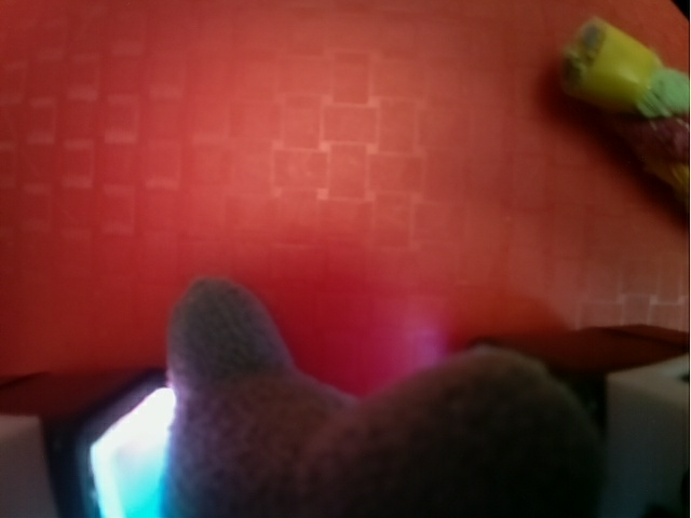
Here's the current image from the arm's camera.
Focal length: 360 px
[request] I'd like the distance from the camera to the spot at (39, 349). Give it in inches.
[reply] Looks like 2.5 inches.
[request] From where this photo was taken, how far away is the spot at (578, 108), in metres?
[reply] Maybe 0.063 metres.
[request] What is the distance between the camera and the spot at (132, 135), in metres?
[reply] I'd estimate 0.061 metres.
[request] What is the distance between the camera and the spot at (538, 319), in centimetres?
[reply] Roughly 6.5 centimetres from the viewpoint.
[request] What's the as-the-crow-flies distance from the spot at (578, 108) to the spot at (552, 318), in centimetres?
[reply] Somewhere around 4.0 centimetres.
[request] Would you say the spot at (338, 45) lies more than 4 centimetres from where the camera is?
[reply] Yes
